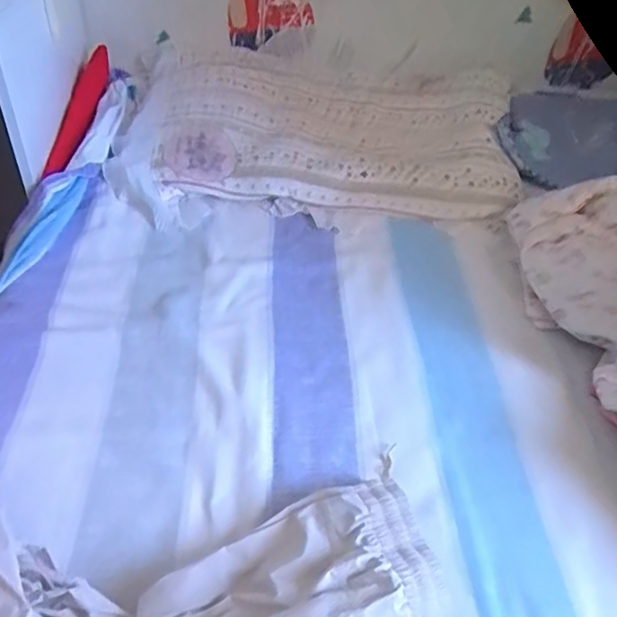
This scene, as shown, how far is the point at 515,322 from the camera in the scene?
846 mm

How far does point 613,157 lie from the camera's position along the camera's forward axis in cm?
110.1

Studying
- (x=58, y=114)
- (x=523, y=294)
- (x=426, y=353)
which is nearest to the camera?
(x=426, y=353)

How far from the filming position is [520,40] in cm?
119.3

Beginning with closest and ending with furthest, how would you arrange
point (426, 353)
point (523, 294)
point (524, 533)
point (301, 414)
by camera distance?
point (524, 533), point (301, 414), point (426, 353), point (523, 294)

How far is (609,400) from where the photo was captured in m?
0.697

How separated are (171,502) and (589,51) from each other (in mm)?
1245

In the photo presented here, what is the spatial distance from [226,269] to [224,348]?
158mm

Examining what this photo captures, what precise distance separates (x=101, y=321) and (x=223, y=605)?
1.363ft

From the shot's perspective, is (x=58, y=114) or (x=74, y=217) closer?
(x=74, y=217)

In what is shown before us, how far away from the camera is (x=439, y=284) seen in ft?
2.974

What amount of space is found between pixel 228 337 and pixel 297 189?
0.337 m

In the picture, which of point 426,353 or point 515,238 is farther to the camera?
point 515,238

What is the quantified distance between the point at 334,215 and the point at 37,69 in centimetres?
53.8

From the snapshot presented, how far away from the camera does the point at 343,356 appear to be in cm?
76.9

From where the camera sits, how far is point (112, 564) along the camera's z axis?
56.0 centimetres

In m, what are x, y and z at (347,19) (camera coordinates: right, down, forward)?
(0.080, -0.600, 1.154)

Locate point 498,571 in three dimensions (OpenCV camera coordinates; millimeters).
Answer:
(199, 275, 584)

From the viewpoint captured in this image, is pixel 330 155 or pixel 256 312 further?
pixel 330 155

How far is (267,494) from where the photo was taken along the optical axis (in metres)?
0.617

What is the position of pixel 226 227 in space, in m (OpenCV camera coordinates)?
(-0.137, -0.136, 0.933)

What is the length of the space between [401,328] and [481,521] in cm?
29.6

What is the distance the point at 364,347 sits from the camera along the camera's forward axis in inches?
30.84
